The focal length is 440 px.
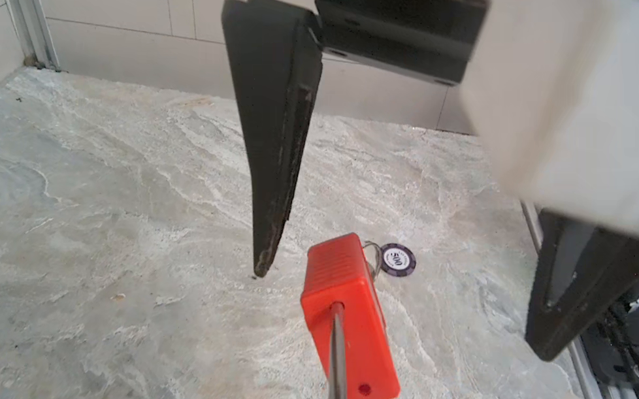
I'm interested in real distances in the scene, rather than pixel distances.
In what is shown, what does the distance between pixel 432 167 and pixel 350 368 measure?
0.47 m

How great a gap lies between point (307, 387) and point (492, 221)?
28.6cm

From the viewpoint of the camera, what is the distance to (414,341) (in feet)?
1.27

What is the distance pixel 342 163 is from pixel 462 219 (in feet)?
0.52

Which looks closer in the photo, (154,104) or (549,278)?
(549,278)

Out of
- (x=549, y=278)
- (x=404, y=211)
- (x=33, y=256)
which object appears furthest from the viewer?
(x=404, y=211)

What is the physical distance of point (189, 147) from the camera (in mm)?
554

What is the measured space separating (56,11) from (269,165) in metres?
0.72

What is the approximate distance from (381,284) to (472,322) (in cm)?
8.8

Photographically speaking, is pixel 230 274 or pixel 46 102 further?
pixel 46 102

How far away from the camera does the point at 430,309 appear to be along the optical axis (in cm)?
41.2

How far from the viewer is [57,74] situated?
0.65 meters

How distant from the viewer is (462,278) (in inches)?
17.36

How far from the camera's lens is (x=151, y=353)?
0.36 m

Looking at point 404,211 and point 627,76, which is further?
point 404,211

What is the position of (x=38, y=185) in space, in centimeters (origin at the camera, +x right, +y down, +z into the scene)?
(-30.9, -1.6, 48.5)

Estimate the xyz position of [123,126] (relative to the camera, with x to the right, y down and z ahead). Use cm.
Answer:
(-25.7, -9.0, 57.5)

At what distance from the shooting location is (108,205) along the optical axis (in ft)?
1.55

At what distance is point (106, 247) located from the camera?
433 millimetres

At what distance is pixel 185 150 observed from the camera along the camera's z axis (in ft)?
1.81

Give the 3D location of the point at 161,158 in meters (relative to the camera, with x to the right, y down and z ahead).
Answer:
(-0.193, -0.047, 0.536)

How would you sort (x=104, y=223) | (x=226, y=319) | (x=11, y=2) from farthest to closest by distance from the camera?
(x=11, y=2), (x=104, y=223), (x=226, y=319)

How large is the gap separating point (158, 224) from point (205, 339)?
14.2cm
